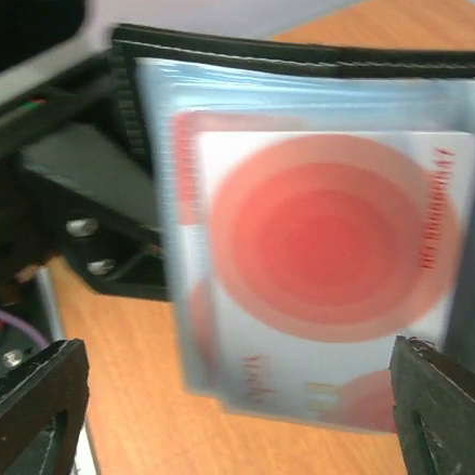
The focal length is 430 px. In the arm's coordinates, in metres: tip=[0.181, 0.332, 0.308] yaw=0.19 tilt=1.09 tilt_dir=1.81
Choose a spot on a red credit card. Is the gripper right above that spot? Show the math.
Red credit card: at (326, 269)
Where the gripper would land: (246, 387)
Error right in the picture ≈ 0.020 m
Error up in the picture ≈ 0.015 m
Picture right, in the arm's axes = (cos(yaw), sin(yaw)) = (cos(0.19), sin(0.19)) = (0.982, 0.189)
Picture up, in the arm's axes = (-sin(yaw), cos(yaw)) = (-0.189, 0.982)
Move = error right × picture right + error up × picture up = 0.020 × (0.982, 0.189) + 0.015 × (-0.189, 0.982) = (0.017, 0.019) m
New position = tip + move = (0.181, 0.332) + (0.017, 0.019) = (0.198, 0.351) m
Distance to move = √(0.017² + 0.019²) = 0.025 m
Lined up (within 0.02 m)? 0.025 ≥ 0.02, so no
